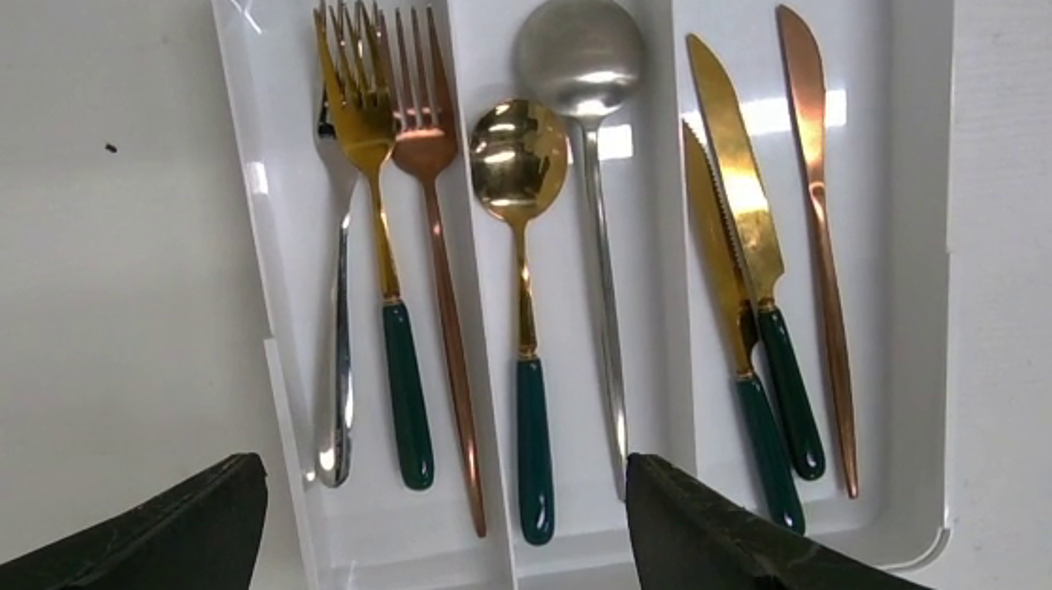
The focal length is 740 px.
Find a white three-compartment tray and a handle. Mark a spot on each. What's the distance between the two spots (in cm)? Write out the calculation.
White three-compartment tray: at (398, 566), depth ≈ 33.4 cm
Handle: at (796, 415), depth ≈ 32.2 cm
Difference across the image ≈ 18.8 cm
Depth difference = 33.4 - 32.2 = 1.2 cm
Straight-line distance = sqrt(difference across the image^2 + depth difference^2) = sqrt(18.8^2 + 1.2^2) = 18.8 cm
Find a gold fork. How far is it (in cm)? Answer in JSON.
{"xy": [357, 72], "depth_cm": 28.0}
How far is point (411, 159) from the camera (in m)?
0.290
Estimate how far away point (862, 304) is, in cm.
32.1
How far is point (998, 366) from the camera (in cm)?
33.7
